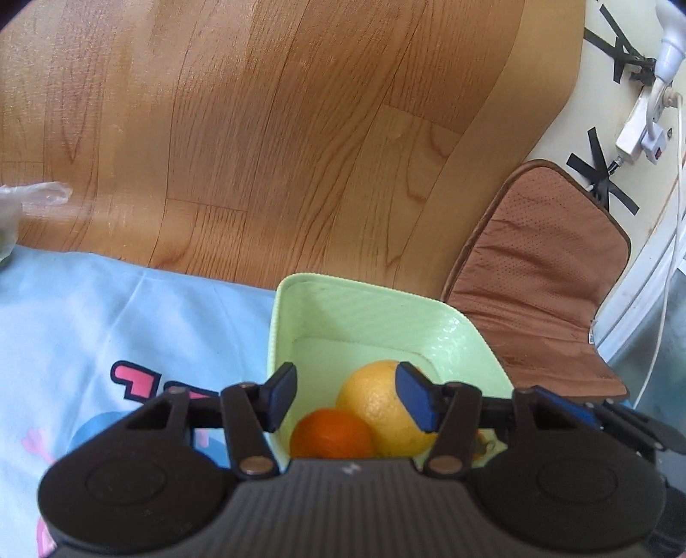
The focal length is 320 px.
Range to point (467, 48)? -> 20.2 cm
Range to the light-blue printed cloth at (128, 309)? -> 20.4 cm
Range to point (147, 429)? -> 6.9 cm
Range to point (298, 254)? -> 32.9 cm
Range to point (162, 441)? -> 6.0 cm
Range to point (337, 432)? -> 13.7 cm
